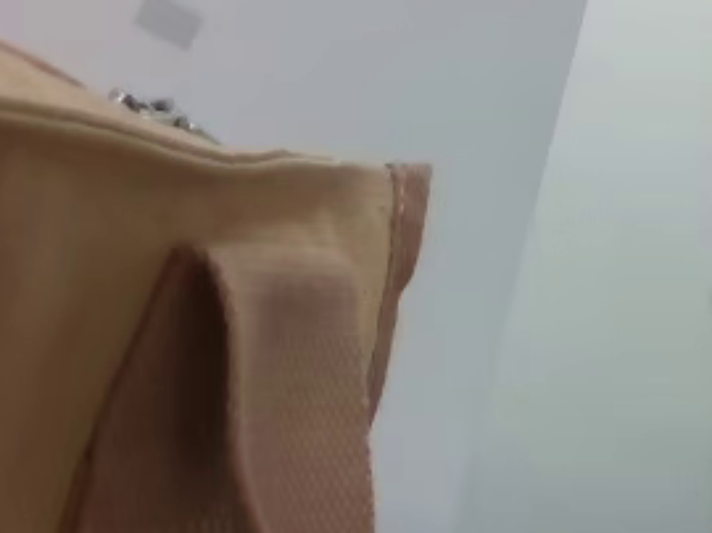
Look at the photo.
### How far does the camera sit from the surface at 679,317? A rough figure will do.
1.73 metres.

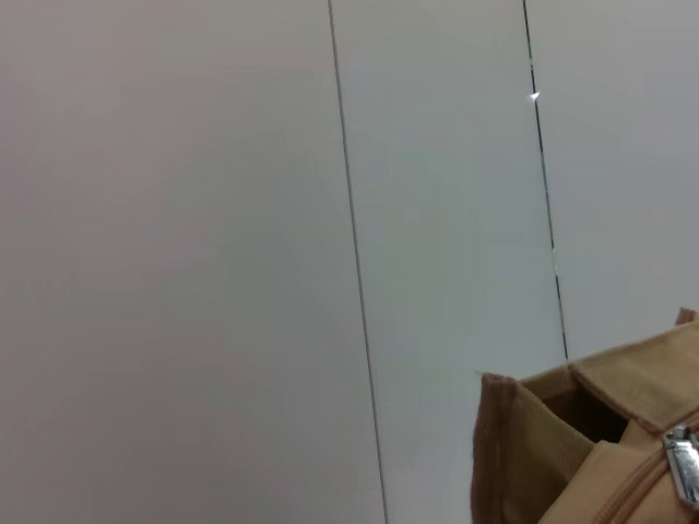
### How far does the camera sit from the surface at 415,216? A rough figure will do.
0.62 metres.

